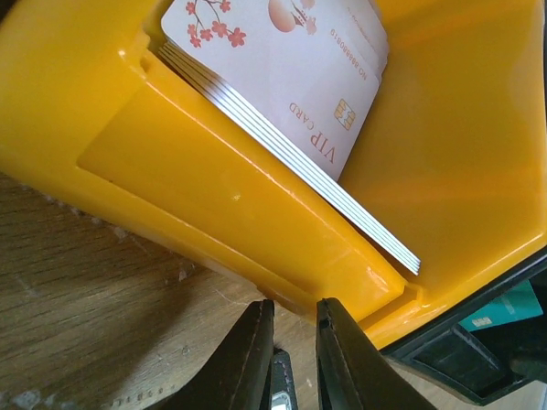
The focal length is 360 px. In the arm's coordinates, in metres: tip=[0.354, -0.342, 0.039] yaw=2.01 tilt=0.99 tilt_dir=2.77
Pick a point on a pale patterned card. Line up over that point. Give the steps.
Pale patterned card: pixel (271, 35)
Going straight down, the gripper lands at: (294, 322)
Offset right in the picture ≈ 0.002 m
Offset up in the picture ≈ 0.089 m
Picture right, in the arm's axes = (cos(yaw), sin(yaw)) = (cos(2.01), sin(2.01)) = (-0.425, 0.905)
Picture up, in the arm's axes = (-sin(yaw), cos(yaw)) = (-0.905, -0.425)
Move = offset right × picture right + offset up × picture up = 0.002 × (-0.425, 0.905) + 0.089 × (-0.905, -0.425) = (-0.081, -0.036) m
Goal = tip + move = (0.354, -0.342) + (-0.081, -0.036) = (0.273, -0.378) m
Length of the move = √((-0.081)² + (-0.036)²) = 0.089 m
Already lined up (within 0.02 m)? 0.089 ≥ 0.02, so no
